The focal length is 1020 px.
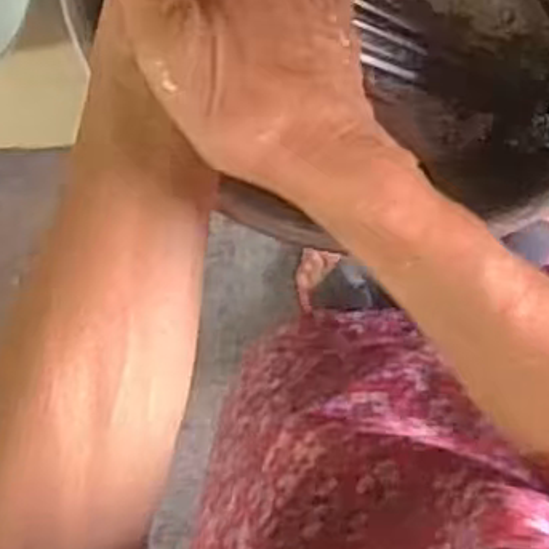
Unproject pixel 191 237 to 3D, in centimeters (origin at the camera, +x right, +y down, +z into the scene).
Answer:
(-2.9, -1.4, 37.3)

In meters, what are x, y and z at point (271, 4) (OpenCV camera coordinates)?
(-0.002, -0.090, 0.336)

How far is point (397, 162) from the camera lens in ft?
1.088

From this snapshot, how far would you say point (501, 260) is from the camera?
1.066 feet

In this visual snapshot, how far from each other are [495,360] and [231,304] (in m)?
0.988

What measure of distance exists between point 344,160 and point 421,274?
0.144 feet

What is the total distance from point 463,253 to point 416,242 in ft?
0.051

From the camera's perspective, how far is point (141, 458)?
0.360m

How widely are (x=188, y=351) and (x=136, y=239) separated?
4.4 centimetres

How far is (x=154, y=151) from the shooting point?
0.364m

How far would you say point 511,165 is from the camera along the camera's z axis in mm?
482

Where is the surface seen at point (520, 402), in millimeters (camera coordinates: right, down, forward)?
(80, 42, 334)

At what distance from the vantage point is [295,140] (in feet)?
1.053

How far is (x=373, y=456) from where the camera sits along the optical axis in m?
0.415

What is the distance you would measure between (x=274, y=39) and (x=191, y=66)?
1.17 inches

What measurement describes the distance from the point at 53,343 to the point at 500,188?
235 mm

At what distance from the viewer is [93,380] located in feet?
1.145

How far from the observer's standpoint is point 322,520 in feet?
1.304
